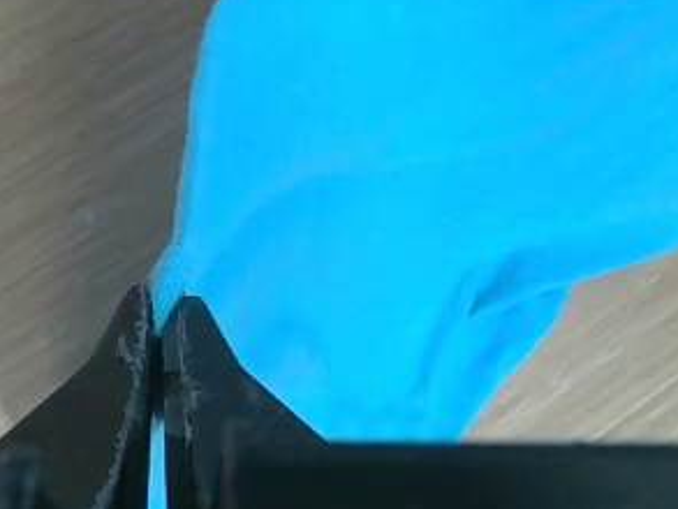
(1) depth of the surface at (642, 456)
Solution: approximately 3.8 cm
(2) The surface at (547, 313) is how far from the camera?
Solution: approximately 49.8 cm
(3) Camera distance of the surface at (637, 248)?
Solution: approximately 52.8 cm
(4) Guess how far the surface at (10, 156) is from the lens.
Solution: approximately 39.8 cm
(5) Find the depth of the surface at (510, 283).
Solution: approximately 47.6 cm
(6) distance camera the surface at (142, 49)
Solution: approximately 41.8 cm
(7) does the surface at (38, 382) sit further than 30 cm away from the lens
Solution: yes
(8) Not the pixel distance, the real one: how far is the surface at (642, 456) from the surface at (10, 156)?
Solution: approximately 39.9 cm
